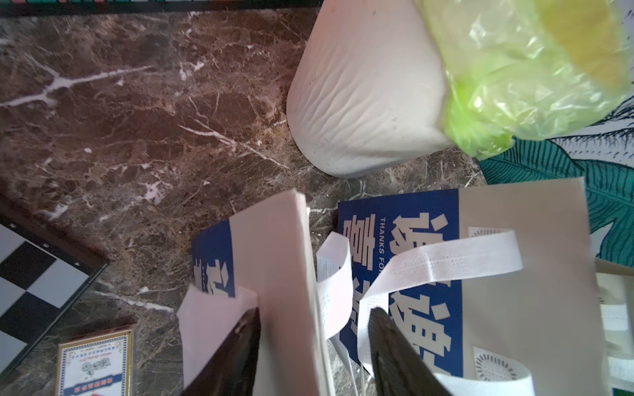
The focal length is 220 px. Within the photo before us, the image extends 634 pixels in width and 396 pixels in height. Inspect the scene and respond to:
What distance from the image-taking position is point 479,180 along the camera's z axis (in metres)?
0.589

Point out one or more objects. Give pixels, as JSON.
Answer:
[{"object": "blue-and-cream fabric bag", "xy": [278, 257]}]

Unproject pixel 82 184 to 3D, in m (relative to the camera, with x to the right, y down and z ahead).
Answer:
(-0.270, -0.009, 0.262)

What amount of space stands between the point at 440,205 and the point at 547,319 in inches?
4.17

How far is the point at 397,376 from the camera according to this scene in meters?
0.067

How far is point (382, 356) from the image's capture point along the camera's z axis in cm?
7.9

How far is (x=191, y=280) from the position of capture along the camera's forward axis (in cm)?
28.8

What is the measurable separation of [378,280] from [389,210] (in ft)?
0.380

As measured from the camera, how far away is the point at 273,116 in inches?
14.95

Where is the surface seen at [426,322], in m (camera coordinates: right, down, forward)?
(0.114, 0.120, 0.219)

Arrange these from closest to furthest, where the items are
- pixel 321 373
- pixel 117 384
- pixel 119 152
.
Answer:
pixel 321 373 < pixel 117 384 < pixel 119 152

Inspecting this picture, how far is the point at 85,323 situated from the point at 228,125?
0.280m

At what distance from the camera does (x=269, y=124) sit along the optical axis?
37.4 centimetres

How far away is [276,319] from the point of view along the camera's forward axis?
8.7 centimetres

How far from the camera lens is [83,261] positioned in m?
0.230

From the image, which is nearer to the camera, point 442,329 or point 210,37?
point 442,329

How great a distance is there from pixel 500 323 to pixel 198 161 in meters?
0.369

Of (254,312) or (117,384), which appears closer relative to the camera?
(254,312)
